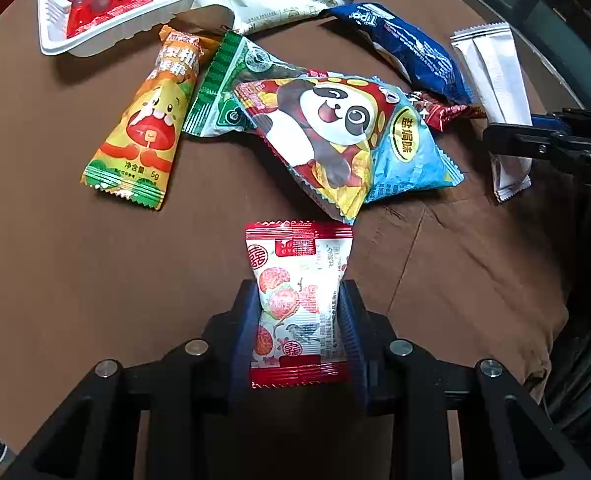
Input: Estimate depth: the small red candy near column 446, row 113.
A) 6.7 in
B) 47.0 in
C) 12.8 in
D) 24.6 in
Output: A) 6.7 in
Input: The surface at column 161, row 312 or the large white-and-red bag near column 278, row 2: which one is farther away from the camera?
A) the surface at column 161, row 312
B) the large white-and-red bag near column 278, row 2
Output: B) the large white-and-red bag near column 278, row 2
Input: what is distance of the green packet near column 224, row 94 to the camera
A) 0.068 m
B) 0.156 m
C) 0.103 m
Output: B) 0.156 m
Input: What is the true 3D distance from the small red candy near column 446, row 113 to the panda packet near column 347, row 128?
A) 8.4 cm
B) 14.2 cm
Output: A) 8.4 cm
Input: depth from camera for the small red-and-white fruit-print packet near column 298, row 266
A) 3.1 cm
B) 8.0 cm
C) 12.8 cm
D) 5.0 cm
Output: C) 12.8 cm
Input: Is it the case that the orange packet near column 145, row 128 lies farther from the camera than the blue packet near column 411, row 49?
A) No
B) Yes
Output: A) No
